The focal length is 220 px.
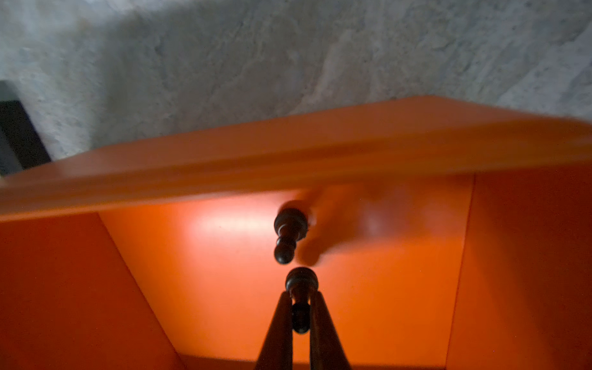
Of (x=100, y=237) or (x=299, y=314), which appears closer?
(x=299, y=314)

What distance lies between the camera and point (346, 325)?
5.09 inches

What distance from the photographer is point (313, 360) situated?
0.07 m

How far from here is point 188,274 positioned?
129mm

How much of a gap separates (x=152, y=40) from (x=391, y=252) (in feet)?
0.44

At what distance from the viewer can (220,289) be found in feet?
0.43

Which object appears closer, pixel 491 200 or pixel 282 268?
pixel 491 200

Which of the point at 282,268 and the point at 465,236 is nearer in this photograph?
the point at 465,236

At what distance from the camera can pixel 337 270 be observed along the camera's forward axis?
0.11 meters

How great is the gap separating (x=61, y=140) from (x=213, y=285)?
4.07 inches

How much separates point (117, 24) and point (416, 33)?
112mm

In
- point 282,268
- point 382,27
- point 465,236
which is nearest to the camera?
point 382,27

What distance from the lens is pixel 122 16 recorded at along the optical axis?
0.08 metres

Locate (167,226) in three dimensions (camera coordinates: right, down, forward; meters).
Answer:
(-0.068, 0.020, 0.116)

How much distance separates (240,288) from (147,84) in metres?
0.11

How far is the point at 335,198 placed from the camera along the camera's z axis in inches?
3.81

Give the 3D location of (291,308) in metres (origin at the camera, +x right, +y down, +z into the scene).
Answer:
(-0.001, 0.042, 0.081)

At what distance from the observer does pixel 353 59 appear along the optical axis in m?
0.08

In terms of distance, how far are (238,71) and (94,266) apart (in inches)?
4.68

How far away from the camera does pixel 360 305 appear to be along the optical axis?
121 millimetres

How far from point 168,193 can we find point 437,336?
0.507ft

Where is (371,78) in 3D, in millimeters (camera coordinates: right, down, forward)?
(28, -37, 79)

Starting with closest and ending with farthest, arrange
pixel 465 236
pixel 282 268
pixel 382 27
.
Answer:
pixel 382 27, pixel 465 236, pixel 282 268
